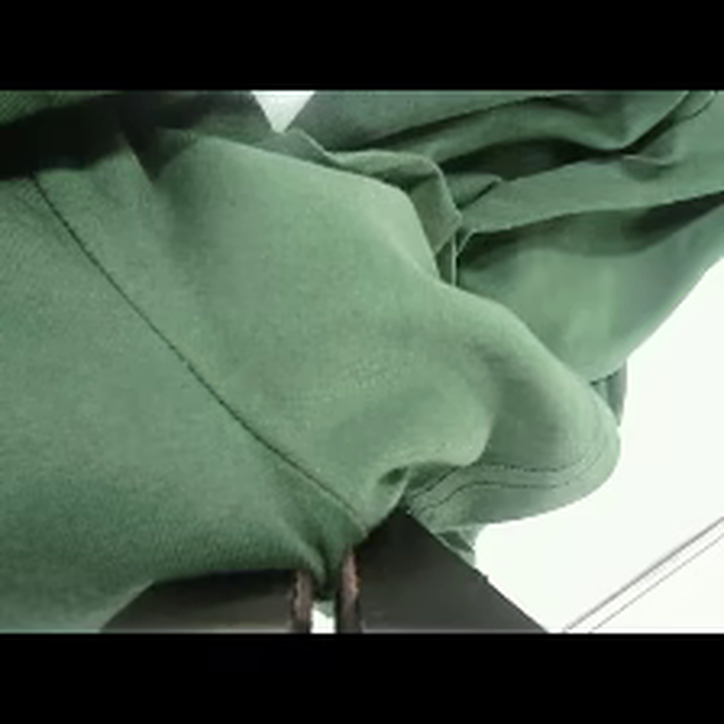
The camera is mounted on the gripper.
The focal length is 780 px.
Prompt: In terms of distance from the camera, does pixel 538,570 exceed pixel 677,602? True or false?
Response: False

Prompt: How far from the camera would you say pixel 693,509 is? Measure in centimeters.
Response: 40.9 centimetres

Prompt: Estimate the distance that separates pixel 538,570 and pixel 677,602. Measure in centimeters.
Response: 12.5 centimetres

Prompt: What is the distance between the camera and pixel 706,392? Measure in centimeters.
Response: 39.1 centimetres

